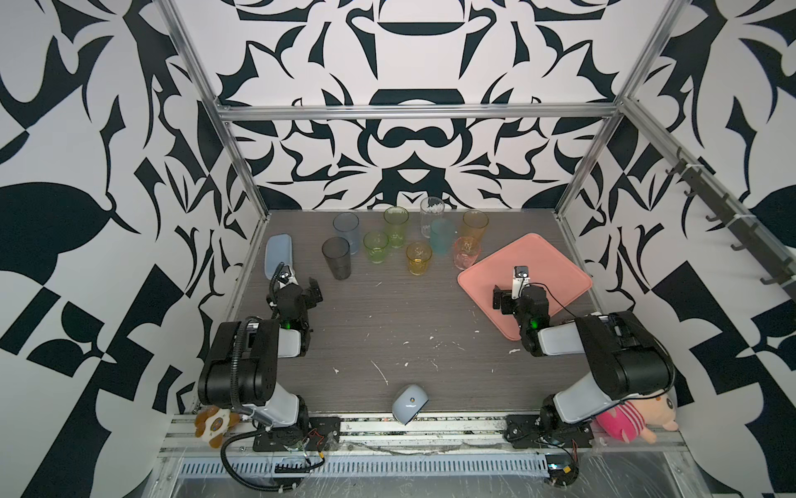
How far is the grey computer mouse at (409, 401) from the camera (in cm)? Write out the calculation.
True span ≈ 9.5 cm
Opposite edges: (394, 416), (424, 386)
Span in pixels = √((424 − 394)² + (416 − 386)²) = 42 px
Focal length ≈ 310 px
Distance from the camera = focal length × true span / span in pixels = 310 × 9.5 / 42 = 70.1 cm
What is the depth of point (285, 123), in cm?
100.6
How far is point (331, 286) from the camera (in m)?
1.041
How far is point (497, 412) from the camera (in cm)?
79.0
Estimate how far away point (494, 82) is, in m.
0.913
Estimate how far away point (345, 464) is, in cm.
71.8
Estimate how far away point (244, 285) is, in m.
1.087
